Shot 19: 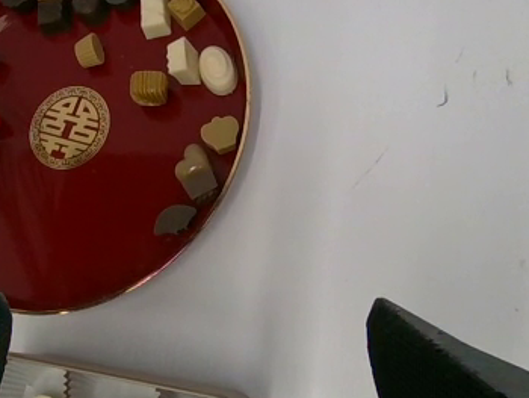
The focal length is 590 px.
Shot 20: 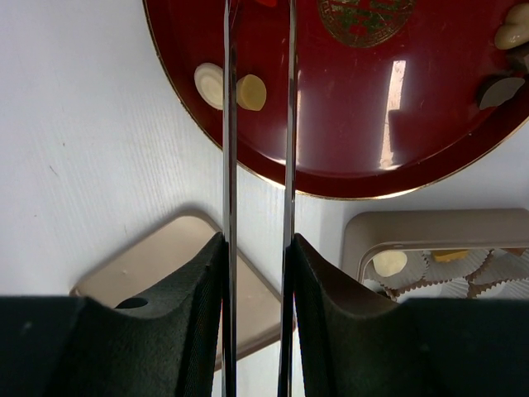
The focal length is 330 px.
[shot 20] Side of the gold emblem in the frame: right.
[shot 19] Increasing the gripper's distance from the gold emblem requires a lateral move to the right.
